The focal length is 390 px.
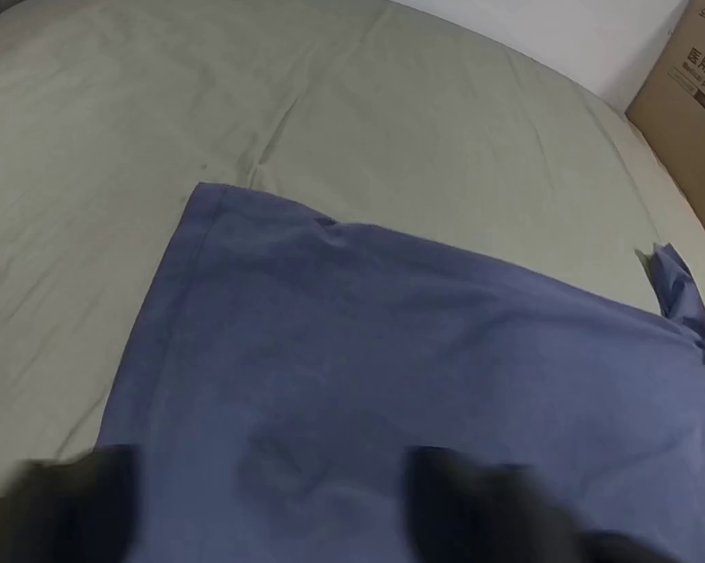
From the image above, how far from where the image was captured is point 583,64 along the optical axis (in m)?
0.840

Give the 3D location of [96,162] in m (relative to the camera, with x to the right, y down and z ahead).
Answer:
(-0.173, -0.084, 0.220)

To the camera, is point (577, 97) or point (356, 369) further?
point (577, 97)

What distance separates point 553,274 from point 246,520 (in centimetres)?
28.5

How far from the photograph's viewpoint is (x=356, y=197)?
275mm

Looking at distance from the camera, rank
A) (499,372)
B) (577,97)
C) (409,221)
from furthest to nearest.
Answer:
(577,97) > (409,221) > (499,372)

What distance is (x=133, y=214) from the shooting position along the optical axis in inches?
8.12

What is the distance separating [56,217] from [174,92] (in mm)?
168

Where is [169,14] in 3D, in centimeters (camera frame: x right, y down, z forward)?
(-22.8, -36.5, 40.4)

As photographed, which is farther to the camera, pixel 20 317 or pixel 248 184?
pixel 248 184

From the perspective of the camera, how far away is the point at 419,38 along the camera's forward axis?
0.580 meters

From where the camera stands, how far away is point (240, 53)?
14.42 inches

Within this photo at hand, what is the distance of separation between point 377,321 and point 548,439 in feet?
0.393

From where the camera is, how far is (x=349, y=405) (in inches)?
6.68

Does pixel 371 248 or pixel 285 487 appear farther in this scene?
pixel 371 248

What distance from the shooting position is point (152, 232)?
204 millimetres

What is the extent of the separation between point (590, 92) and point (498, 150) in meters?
0.794

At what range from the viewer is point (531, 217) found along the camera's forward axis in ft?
1.120

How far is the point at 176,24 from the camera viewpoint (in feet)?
1.268

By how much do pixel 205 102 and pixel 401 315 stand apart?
24.3 centimetres

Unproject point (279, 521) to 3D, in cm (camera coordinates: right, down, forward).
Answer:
(-2.6, 9.9, 13.8)

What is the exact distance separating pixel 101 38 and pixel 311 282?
15.87 inches

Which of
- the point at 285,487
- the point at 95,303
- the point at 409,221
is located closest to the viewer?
the point at 285,487
